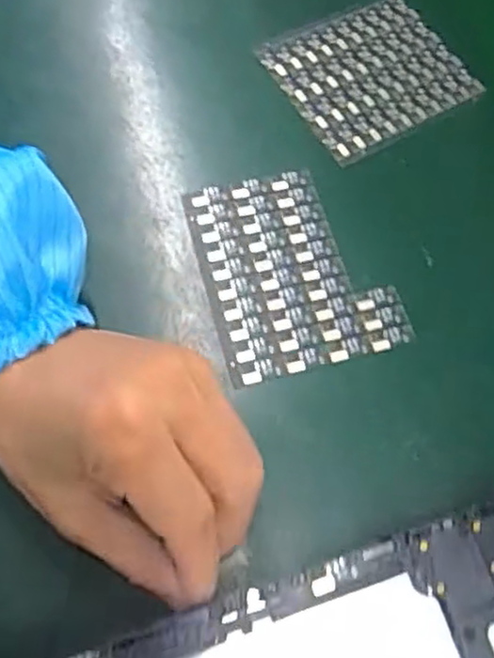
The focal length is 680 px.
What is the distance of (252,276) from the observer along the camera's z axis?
0.309 m

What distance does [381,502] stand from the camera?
274mm

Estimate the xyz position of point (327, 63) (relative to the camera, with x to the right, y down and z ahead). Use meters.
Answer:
(0.043, -0.143, 0.357)

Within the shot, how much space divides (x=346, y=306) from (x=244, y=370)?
0.182ft

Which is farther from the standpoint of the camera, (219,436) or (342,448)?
(342,448)

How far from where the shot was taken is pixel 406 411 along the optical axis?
0.292 meters

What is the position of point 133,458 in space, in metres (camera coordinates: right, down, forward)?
(-0.034, 0.038, 0.206)

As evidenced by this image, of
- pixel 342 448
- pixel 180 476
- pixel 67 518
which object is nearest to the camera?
pixel 180 476

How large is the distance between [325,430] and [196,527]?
0.083m

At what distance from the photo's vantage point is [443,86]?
0.357 m

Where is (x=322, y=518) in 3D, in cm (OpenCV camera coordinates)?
(2.9, 7.3, 26.9)

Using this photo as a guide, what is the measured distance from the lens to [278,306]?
305mm

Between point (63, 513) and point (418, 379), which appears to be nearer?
point (63, 513)

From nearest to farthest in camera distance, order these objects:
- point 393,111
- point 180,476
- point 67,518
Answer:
point 180,476 < point 67,518 < point 393,111

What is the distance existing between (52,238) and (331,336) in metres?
0.125

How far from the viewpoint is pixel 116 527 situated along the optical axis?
238mm

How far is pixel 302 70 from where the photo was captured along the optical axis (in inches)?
13.90

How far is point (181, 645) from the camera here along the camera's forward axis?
0.761 feet

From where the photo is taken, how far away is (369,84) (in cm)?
35.4

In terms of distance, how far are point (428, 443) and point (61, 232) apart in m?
0.172

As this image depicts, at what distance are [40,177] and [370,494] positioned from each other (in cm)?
17.5

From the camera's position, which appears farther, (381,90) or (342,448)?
(381,90)

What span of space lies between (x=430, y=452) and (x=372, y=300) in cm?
7.1
